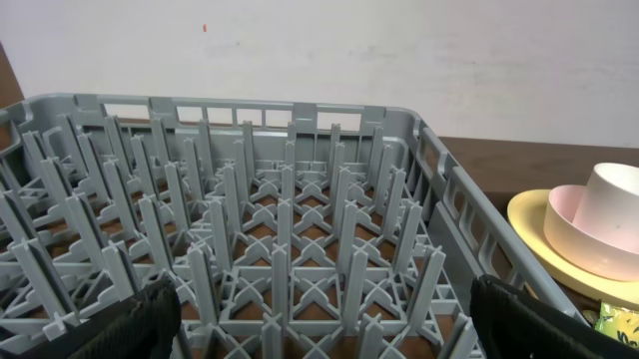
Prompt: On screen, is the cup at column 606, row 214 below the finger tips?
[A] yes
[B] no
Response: B

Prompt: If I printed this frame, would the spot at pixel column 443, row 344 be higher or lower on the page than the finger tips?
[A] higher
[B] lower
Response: B

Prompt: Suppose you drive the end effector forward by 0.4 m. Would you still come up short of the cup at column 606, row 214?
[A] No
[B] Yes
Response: A

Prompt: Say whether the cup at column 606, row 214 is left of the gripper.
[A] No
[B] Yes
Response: A

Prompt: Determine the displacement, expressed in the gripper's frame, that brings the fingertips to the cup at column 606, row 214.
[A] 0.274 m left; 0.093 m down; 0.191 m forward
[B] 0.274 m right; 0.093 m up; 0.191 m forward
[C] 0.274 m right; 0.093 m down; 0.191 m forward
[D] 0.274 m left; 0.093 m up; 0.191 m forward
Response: C

